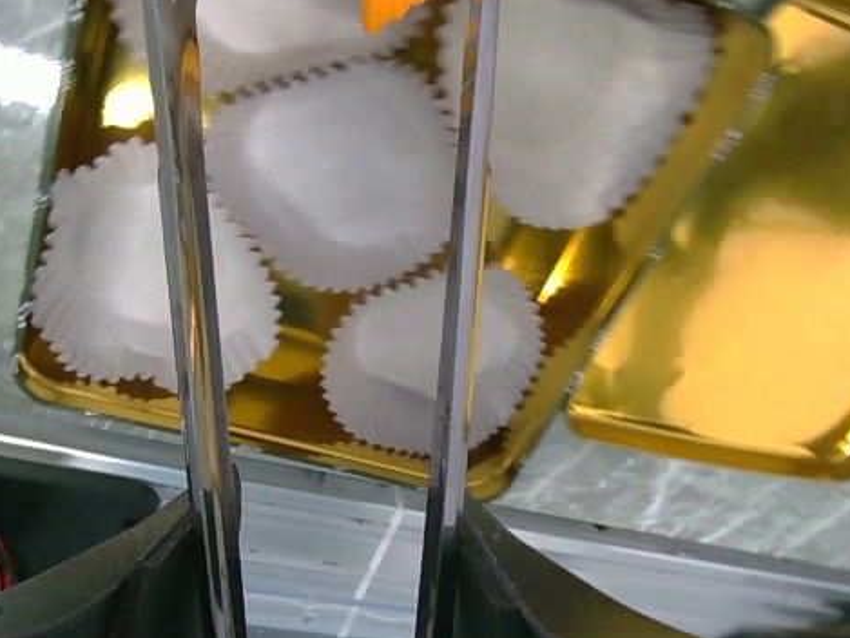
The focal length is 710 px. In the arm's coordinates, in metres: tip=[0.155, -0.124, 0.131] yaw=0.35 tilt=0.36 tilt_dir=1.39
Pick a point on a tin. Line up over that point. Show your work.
Tin: at (294, 423)
Where the gripper would land: (292, 295)
Offset right in the image ≈ -0.002 m
Offset up in the image ≈ -0.047 m
Image right, in the arm's axes = (cos(yaw), sin(yaw)) = (cos(0.35), sin(0.35)) = (0.939, 0.343)
Image up, in the arm's axes = (-sin(yaw), cos(yaw)) = (-0.343, 0.939)
Move = offset right · image right + offset up · image up = -0.002 · (0.939, 0.343) + (-0.047) · (-0.343, 0.939) = (0.014, -0.045) m
Goal = tip + move = (0.155, -0.124) + (0.014, -0.045) = (0.169, -0.169) m
Distance to move = √(0.014² + (-0.045)²) = 0.047 m
Lined up to begin with (within 0.02 m)? 0.047 ≥ 0.02, so no
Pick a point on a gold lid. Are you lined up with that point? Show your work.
Gold lid: at (765, 328)
Where the gripper would land: (292, 295)
Offset right in the image ≈ 0.202 m
Offset up in the image ≈ -0.040 m
Image right, in the arm's axes = (cos(yaw), sin(yaw)) = (cos(0.35), sin(0.35)) = (0.939, 0.343)
Image up, in the arm's axes = (-sin(yaw), cos(yaw)) = (-0.343, 0.939)
Move = offset right · image right + offset up · image up = 0.202 · (0.939, 0.343) + (-0.040) · (-0.343, 0.939) = (0.203, 0.032) m
Goal = tip + move = (0.155, -0.124) + (0.203, 0.032) = (0.358, -0.092) m
Distance to move = √(0.203² + 0.032²) = 0.206 m
Lined up (within 0.02 m)? 0.206 ≥ 0.02, so no
